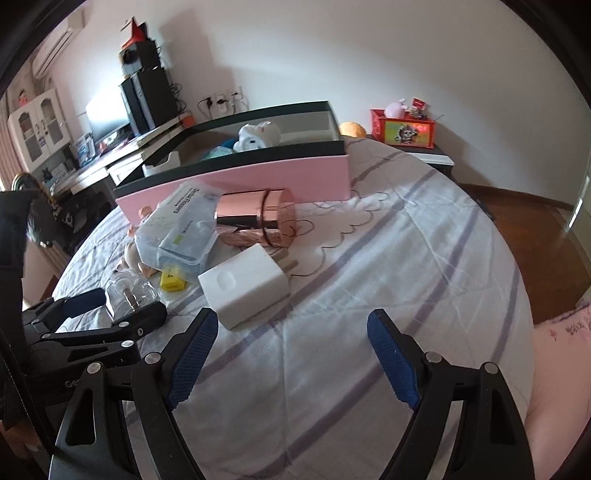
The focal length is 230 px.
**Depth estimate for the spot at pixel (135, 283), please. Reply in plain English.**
Along the camera's viewing axis, the spot at pixel (135, 283) is 172 mm out.

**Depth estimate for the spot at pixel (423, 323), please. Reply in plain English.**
Along the camera's viewing axis, the spot at pixel (423, 323) is 112 mm out.

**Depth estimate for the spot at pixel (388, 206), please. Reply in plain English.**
Along the camera's viewing axis, the spot at pixel (388, 206) is 188 mm out.

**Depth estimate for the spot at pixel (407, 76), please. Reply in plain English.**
Along the camera's viewing axis, the spot at pixel (407, 76) is 856 mm out.

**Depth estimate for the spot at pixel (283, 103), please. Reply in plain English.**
Along the camera's viewing axis, the spot at pixel (283, 103) is 1096 mm out.

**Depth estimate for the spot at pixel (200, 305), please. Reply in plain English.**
Along the camera's viewing axis, the spot at pixel (200, 305) is 150 mm out.

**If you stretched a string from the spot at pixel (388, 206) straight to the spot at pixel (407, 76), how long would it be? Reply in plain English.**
distance from the spot at pixel (388, 206) to the spot at pixel (407, 76) is roughly 1283 mm

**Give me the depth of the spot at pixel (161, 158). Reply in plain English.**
Seen from the camera, the spot at pixel (161, 158) lies at a depth of 304 mm.

